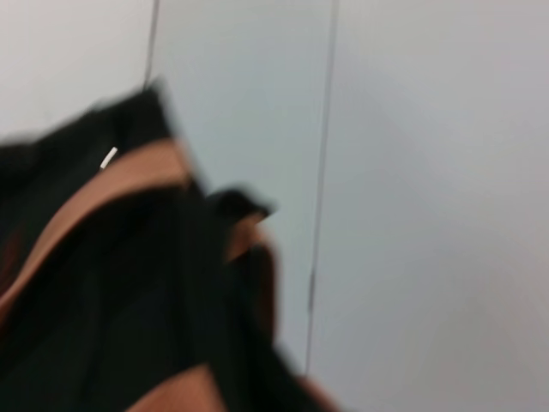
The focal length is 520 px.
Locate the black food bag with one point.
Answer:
(102,282)

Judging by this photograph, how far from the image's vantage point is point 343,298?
602 mm

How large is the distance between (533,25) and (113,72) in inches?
26.37

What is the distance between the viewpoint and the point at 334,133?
0.65 metres

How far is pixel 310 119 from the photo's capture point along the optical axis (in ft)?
2.23

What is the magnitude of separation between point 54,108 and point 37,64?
2.69 inches

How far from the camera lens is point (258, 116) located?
75.5cm

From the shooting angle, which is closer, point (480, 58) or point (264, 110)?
point (480, 58)

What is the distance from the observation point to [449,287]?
0.52 metres

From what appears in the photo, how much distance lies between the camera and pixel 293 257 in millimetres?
670

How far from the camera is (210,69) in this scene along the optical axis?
851mm

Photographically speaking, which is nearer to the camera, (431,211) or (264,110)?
(431,211)

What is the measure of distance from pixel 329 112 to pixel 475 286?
28.0 centimetres

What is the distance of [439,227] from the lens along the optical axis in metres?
0.53

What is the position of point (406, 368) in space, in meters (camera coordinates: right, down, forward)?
(0.129, 0.165, 0.536)

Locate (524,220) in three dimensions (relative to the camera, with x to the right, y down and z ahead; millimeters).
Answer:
(223, 12, 479)

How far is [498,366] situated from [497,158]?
0.635 feet

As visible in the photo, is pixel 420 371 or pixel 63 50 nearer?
pixel 420 371
